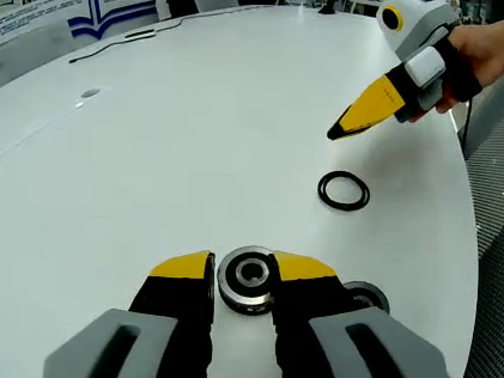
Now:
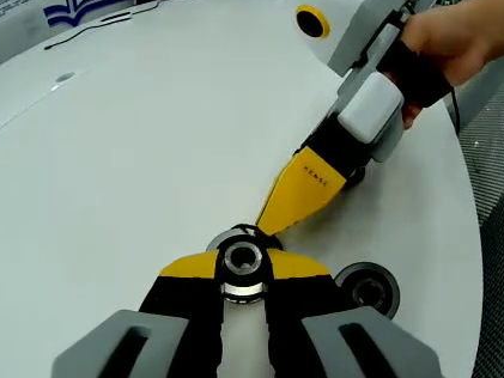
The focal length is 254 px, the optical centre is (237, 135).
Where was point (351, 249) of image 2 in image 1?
[351, 267]
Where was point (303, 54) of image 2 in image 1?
[321, 78]
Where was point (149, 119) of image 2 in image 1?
[172, 139]
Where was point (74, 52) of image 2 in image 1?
[100, 67]
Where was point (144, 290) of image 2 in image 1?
hidden
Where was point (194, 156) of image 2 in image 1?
[214, 176]
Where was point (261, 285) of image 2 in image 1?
[269, 295]
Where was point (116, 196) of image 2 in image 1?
[141, 211]
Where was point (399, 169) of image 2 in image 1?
[406, 193]
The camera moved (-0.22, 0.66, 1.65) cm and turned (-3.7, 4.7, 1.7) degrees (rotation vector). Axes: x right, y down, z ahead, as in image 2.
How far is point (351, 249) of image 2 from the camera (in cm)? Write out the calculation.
In image 1: (351, 267)
Lens distortion: too large to triangulate
Depth ~ 13.8 cm
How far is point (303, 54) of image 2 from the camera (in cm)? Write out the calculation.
In image 1: (321, 78)
Lens distortion: too large to triangulate
Depth ~ 39.9 cm
